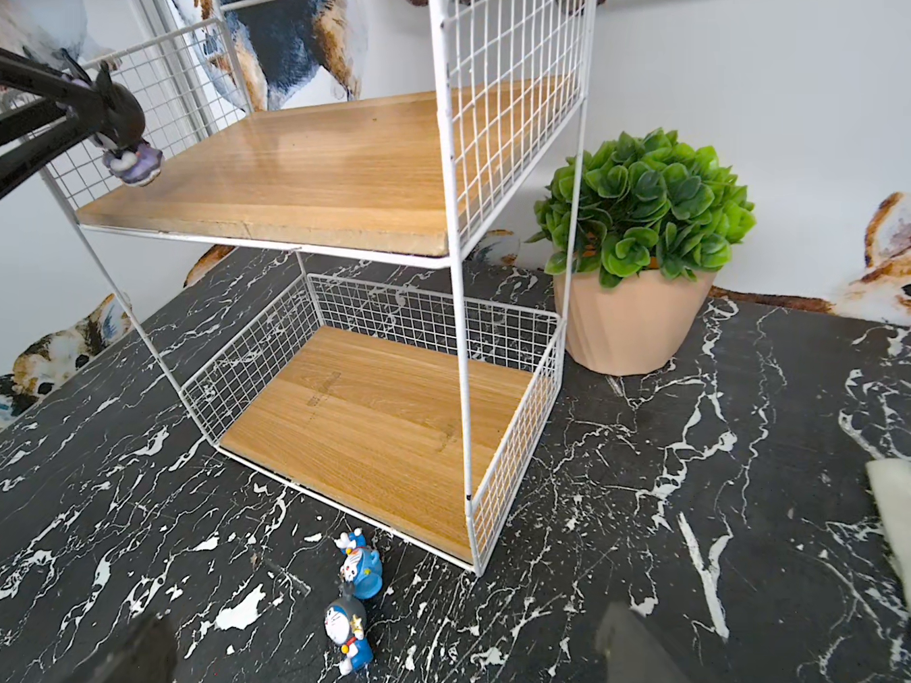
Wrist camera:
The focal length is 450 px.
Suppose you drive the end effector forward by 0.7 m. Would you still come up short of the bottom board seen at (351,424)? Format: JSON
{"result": false}
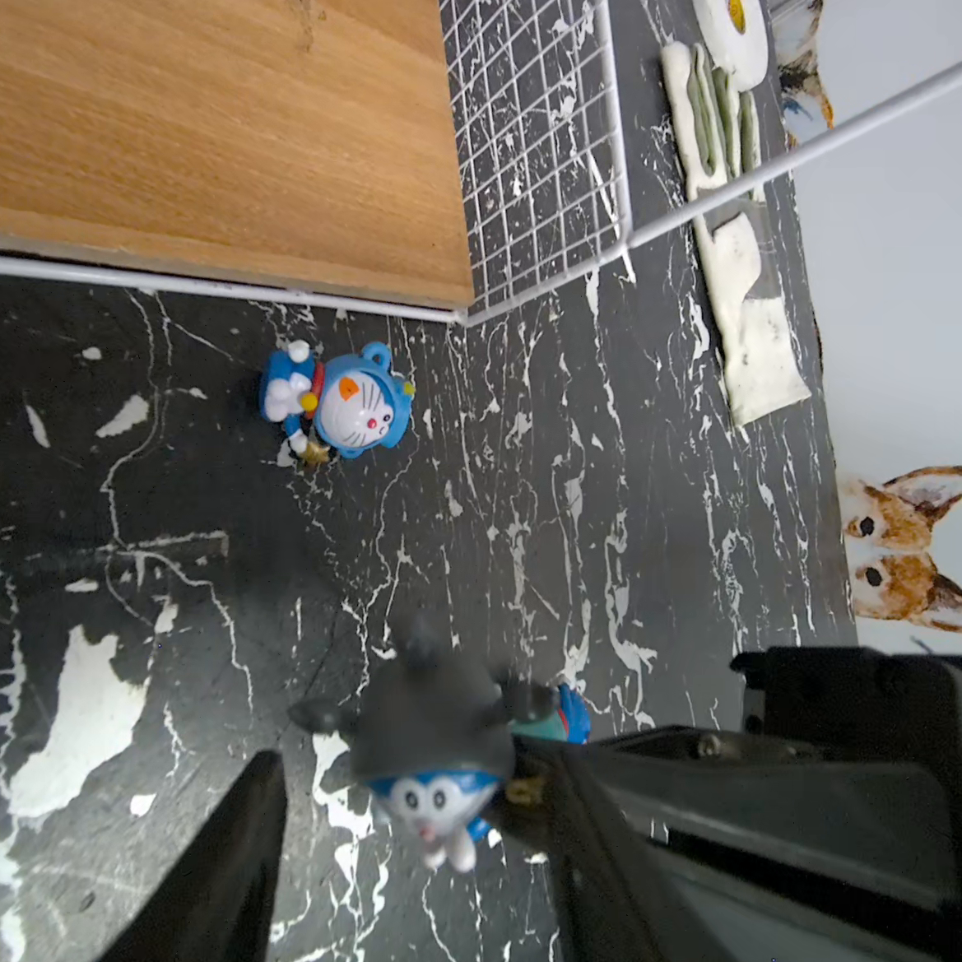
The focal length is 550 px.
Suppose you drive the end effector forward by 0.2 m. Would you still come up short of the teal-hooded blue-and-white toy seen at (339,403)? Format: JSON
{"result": false}
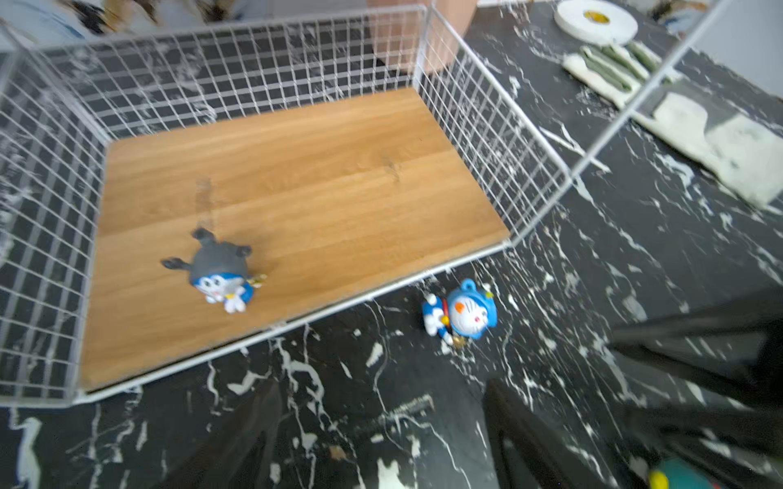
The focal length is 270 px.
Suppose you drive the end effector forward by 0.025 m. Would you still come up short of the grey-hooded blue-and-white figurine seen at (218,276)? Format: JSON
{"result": true}
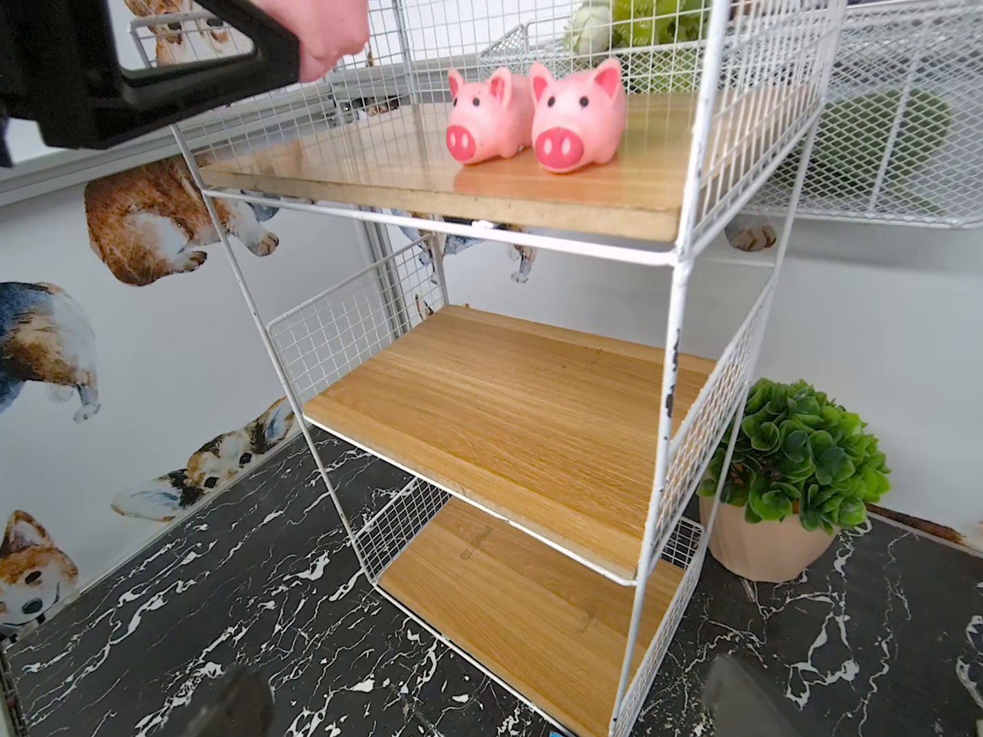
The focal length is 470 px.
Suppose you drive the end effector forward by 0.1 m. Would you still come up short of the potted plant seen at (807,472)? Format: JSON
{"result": true}
